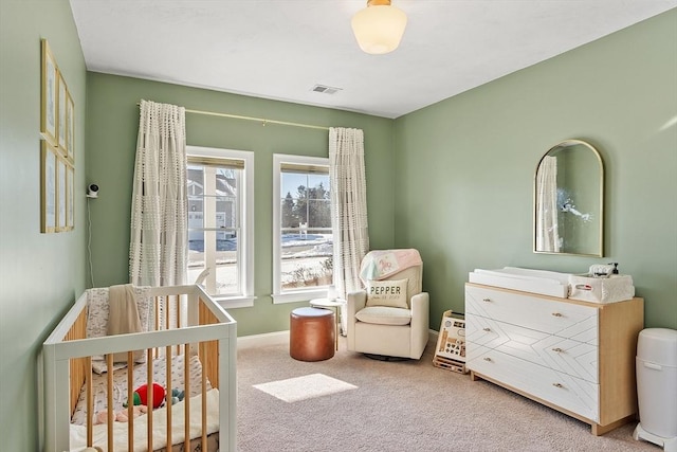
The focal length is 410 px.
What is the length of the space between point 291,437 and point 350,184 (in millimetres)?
2768

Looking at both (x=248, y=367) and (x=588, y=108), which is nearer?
(x=588, y=108)

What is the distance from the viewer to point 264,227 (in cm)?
421

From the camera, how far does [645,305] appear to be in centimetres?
263

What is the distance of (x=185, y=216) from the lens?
3699 mm

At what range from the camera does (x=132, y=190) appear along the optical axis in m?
3.58

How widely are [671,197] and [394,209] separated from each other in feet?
9.31

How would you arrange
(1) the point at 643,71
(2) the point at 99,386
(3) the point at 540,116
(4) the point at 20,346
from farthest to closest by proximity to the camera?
(3) the point at 540,116
(1) the point at 643,71
(2) the point at 99,386
(4) the point at 20,346

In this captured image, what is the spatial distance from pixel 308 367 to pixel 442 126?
9.02ft

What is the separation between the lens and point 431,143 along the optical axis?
444 cm

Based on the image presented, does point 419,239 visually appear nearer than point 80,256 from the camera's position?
No

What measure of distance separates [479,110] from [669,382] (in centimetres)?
256

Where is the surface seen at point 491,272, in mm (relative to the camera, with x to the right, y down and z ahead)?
(1188, 362, 3172)

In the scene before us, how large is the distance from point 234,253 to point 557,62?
3309 millimetres

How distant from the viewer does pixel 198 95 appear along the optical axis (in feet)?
12.8

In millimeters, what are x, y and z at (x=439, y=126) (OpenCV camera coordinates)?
(1069, -1053, 4320)

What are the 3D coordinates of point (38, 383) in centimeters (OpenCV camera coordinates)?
(-110, 58, 150)

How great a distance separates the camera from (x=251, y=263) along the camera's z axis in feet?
13.6

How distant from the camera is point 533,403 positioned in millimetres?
2855

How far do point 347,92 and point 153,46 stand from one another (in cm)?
178

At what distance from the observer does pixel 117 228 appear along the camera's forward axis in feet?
11.6

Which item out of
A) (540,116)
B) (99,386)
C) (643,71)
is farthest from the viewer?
(540,116)
